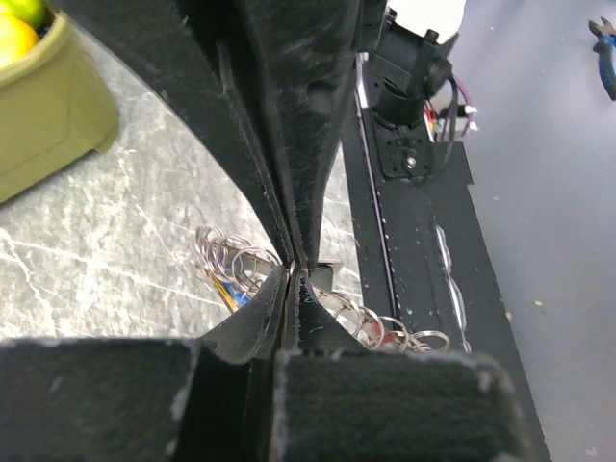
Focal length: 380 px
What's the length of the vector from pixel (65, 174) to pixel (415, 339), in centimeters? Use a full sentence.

The Euclidean distance from pixel (65, 174) to pixel (415, 339) measures 47.5 centimeters.

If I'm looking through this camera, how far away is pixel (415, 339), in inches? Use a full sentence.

The distance between the lens and pixel (415, 339) is 15.6 inches.

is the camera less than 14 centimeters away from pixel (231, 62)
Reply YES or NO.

YES.

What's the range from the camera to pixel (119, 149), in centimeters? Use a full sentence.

In camera coordinates, pixel (119, 149) has a depth of 50.0 centimeters.

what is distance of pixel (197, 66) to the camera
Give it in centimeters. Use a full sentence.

Pixel (197, 66) appears at a camera distance of 7.5 centimeters.

